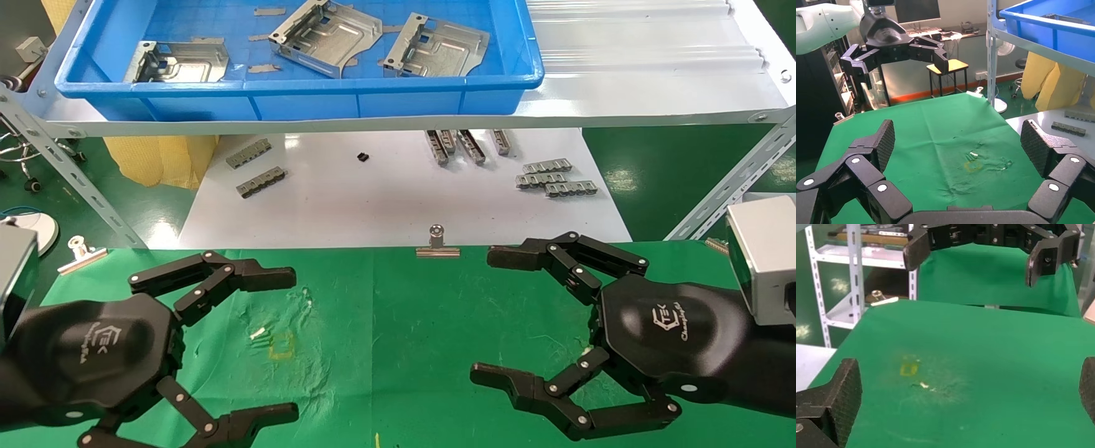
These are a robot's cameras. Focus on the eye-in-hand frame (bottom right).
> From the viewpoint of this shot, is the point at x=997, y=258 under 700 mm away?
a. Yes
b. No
b. No
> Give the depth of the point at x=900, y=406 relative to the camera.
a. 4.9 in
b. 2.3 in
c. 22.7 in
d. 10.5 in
c. 22.7 in
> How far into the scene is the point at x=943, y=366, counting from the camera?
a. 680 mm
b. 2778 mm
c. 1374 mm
a. 680 mm
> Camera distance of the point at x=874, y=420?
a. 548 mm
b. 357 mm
a. 548 mm
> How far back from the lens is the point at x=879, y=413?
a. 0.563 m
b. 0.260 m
a. 0.563 m
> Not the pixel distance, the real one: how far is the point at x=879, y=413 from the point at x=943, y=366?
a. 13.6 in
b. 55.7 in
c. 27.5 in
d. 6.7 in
d. 6.7 in
